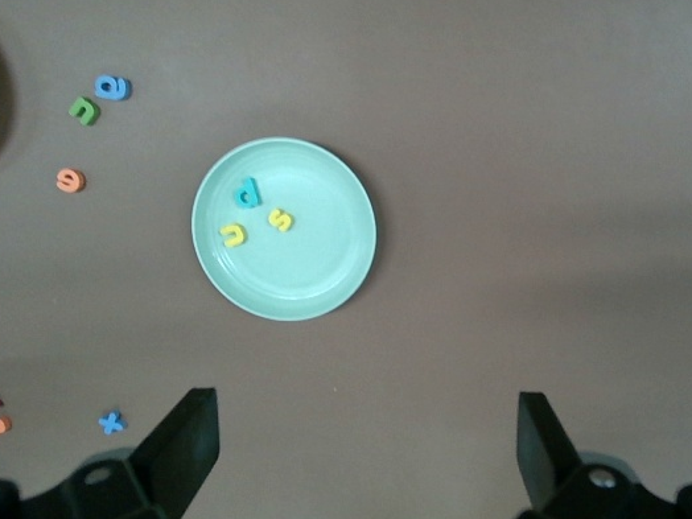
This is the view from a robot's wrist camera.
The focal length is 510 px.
forward gap from the fingertips along the gripper's pointing direction to the blue plate at (299, 274) (centimetres)	40.4
the blue plate at (299, 274) lateral displacement from the gripper axis (centimetres)	left 10.5
